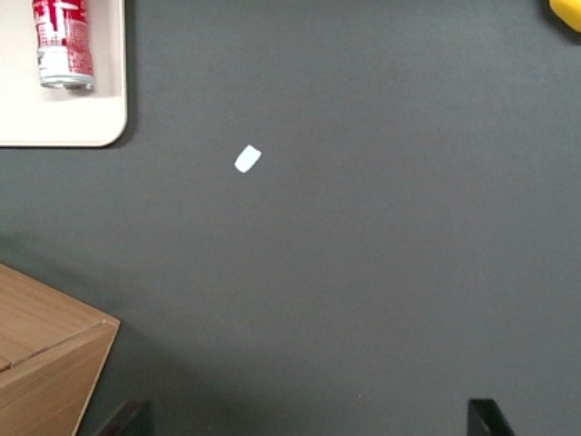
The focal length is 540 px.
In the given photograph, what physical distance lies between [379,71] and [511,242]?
0.231 m

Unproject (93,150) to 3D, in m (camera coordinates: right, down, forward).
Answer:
(-0.219, -0.076, 0.619)

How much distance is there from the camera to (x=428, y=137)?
1.832ft

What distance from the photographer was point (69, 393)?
0.562 metres

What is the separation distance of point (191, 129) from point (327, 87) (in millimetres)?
156

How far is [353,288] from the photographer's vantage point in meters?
0.581

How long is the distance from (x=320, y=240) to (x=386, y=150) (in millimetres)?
121

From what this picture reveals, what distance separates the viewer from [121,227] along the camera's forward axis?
2.029 feet

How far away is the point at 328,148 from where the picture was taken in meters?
0.576

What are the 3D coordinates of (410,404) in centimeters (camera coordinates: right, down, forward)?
(13.3, 20.8, 57.9)

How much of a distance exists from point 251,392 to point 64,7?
45.3 cm

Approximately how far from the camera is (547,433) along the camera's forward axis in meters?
0.557

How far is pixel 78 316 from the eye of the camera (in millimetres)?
591

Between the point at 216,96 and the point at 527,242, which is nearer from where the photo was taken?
the point at 527,242

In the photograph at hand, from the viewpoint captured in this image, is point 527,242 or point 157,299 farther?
point 157,299

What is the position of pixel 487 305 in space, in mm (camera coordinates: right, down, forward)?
(213, 95, 559)

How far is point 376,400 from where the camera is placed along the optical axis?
23.01 inches

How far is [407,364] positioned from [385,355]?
0.087ft

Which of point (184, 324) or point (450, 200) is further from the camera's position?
point (184, 324)

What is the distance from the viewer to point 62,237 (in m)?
0.630

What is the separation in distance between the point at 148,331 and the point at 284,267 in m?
0.174
